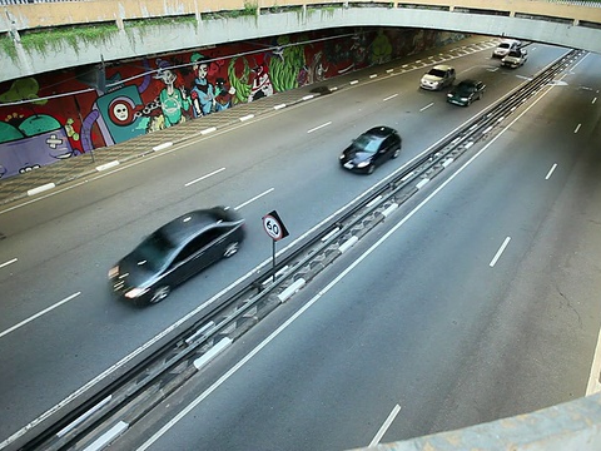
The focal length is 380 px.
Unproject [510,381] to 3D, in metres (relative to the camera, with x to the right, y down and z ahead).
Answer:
(4.63, 3.45, 8.40)

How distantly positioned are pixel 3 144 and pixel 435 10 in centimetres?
2337

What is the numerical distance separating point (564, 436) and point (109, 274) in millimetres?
10586

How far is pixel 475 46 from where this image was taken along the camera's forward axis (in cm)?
4260

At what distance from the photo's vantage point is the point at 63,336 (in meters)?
9.04

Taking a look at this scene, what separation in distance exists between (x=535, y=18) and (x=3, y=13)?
2355 centimetres

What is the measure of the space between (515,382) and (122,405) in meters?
8.39

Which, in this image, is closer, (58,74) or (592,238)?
(592,238)

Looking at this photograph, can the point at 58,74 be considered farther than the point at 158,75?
No

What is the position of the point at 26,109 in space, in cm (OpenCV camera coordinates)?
(-1088, -460, 1480)

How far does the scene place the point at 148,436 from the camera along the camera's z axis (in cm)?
726

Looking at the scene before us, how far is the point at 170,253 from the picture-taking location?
9998 mm

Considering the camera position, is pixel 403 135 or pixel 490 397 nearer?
pixel 490 397

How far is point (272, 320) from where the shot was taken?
31.7 feet

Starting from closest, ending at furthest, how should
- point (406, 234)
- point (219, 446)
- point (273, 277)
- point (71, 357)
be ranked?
point (219, 446) < point (71, 357) < point (273, 277) < point (406, 234)

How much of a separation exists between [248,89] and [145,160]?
30.9ft

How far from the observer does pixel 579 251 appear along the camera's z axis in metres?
12.2

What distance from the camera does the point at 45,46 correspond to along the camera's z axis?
41.8ft

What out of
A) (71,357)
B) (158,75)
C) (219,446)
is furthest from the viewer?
(158,75)

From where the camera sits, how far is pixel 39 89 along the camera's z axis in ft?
48.9

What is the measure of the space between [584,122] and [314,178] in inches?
719

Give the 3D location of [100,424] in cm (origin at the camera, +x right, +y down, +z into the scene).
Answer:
(-390, 387, 729)

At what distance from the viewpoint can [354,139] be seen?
17.9 m
